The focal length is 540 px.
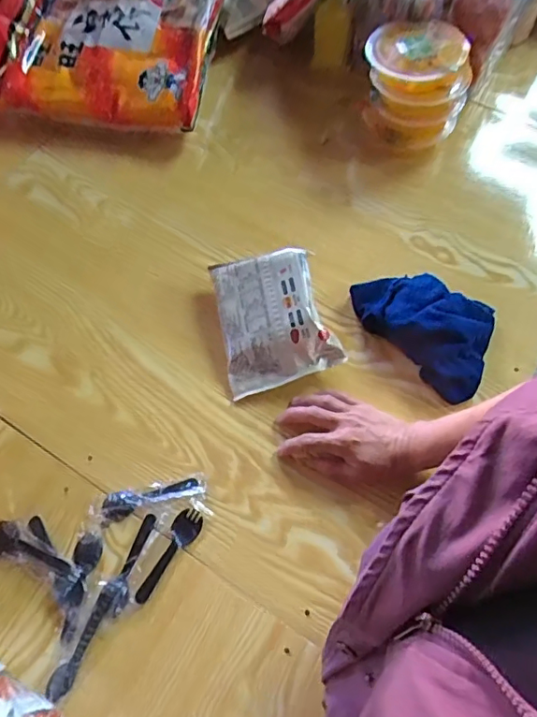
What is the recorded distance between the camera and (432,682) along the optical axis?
0.228 m

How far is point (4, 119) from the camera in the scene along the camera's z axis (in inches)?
34.01

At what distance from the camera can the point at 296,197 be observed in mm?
812

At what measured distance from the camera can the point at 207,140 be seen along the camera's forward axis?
2.801 feet

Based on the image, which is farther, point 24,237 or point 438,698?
point 24,237

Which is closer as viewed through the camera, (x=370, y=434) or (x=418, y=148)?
(x=370, y=434)

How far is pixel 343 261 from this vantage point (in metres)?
0.761

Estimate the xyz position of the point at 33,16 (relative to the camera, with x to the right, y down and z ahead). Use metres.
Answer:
(-0.407, -0.592, 0.935)

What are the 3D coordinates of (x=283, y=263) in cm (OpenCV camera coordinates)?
(1.9, -11.9, 67.9)

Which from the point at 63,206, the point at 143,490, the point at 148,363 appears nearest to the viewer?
the point at 143,490

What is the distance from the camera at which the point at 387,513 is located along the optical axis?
0.612 m

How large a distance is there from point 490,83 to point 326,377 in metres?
0.577

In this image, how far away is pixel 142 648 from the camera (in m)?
0.565

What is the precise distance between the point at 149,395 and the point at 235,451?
133 mm

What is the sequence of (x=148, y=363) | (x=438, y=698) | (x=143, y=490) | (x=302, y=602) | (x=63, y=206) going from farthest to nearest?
1. (x=63, y=206)
2. (x=148, y=363)
3. (x=143, y=490)
4. (x=302, y=602)
5. (x=438, y=698)

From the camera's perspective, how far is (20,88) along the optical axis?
85.4cm

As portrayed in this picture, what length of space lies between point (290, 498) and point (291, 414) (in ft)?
0.320

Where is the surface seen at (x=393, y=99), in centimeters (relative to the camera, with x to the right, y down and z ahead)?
(18.0, -37.4, 78.0)

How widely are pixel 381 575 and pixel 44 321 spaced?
609 mm

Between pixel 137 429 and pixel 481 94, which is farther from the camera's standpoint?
pixel 481 94

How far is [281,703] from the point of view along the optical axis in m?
0.538

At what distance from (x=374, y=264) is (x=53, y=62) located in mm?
603

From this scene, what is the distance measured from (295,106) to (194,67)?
16.7 cm
